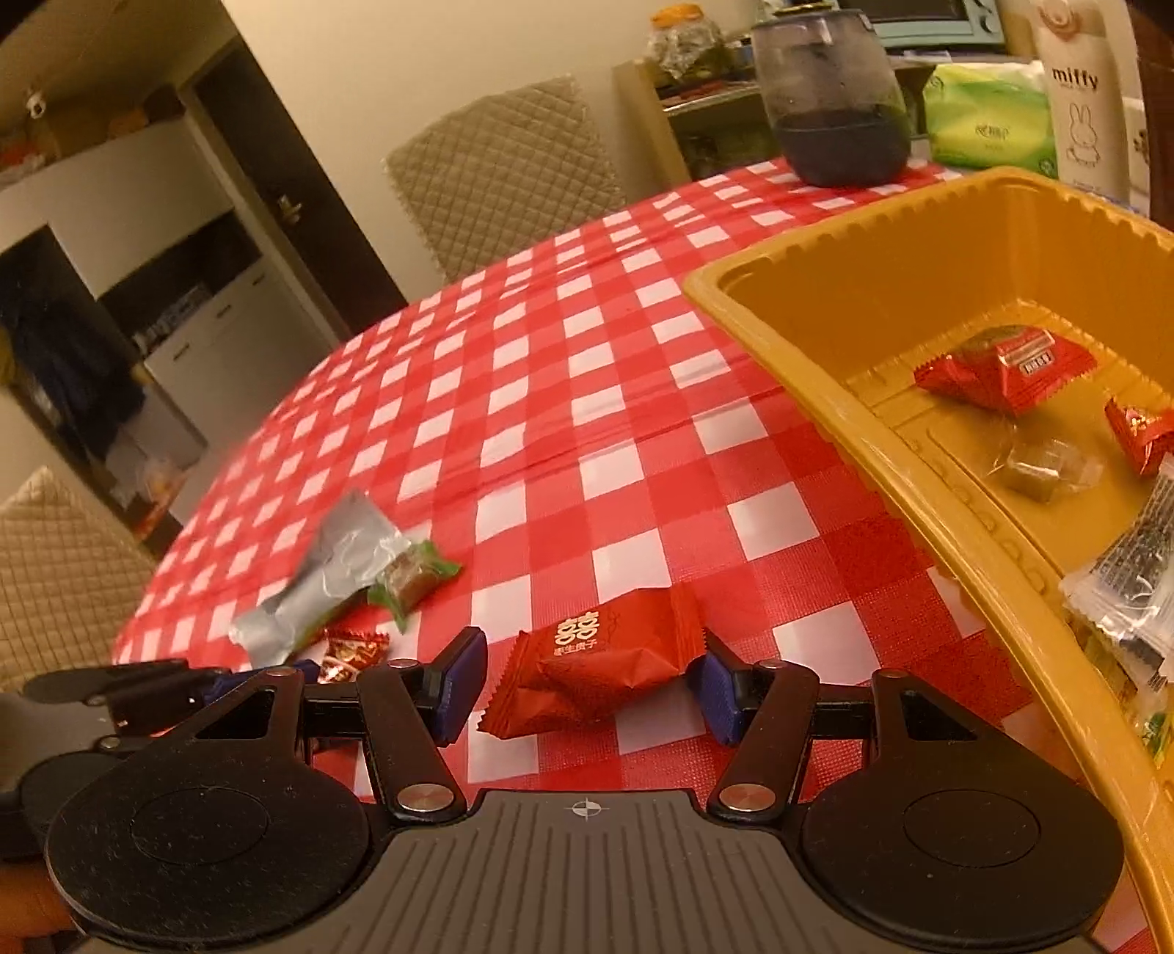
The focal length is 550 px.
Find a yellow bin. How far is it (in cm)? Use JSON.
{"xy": [853, 299], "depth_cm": 20.0}
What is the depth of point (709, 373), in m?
0.26
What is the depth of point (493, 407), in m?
0.33
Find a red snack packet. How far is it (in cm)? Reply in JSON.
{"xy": [569, 674], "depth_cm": 12.2}
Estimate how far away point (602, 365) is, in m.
0.31
